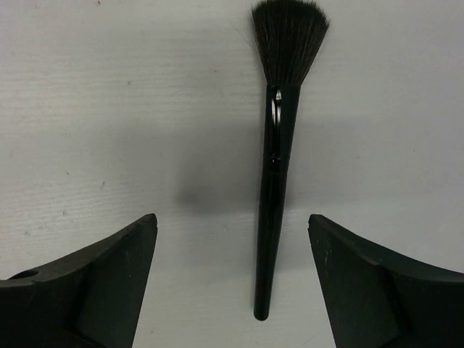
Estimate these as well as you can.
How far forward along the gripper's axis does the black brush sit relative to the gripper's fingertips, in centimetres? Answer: 6.2 cm
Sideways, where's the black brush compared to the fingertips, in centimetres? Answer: right: 2.9 cm
